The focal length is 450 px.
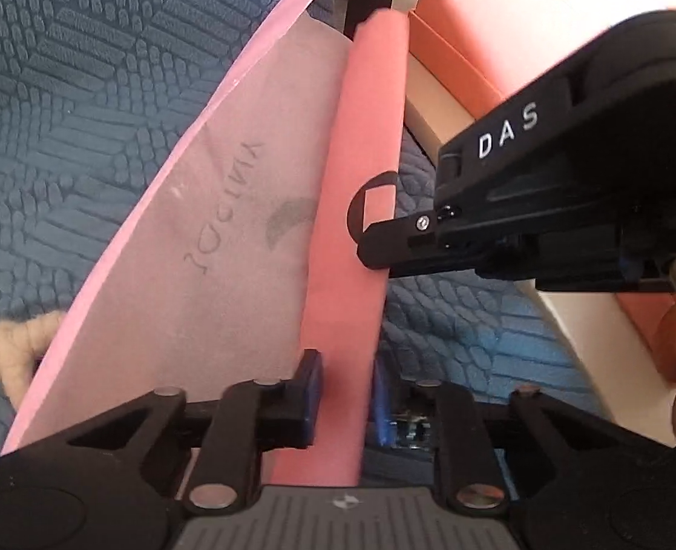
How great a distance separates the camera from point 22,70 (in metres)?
0.277

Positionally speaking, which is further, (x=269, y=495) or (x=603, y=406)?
(x=603, y=406)

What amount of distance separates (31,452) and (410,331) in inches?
7.77

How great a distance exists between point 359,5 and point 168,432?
427mm

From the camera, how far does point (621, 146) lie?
75 mm

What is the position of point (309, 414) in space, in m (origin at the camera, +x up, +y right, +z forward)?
(-0.032, -0.007, 0.099)

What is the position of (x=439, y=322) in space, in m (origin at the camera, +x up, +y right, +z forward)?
(-0.026, 0.055, 0.241)

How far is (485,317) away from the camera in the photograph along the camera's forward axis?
9.83 inches

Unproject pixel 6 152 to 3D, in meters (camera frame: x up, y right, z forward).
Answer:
(0.094, -0.258, 0.268)

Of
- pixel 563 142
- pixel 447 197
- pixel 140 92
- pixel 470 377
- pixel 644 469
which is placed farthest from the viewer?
pixel 140 92

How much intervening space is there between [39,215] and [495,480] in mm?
294

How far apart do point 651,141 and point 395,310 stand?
0.583ft

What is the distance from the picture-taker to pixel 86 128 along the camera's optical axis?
0.956 feet

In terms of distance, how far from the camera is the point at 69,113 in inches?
11.71

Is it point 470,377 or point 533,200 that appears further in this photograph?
point 470,377

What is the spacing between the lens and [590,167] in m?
0.084

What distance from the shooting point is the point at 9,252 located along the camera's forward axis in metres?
0.225

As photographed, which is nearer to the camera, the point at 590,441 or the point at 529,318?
the point at 590,441

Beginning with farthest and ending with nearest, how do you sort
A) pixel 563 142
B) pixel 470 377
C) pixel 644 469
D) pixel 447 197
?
pixel 470 377 → pixel 447 197 → pixel 563 142 → pixel 644 469

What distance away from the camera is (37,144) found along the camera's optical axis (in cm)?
27.6

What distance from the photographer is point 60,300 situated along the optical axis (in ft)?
0.702

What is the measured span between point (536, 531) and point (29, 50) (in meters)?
0.420

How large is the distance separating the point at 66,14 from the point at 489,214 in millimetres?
361
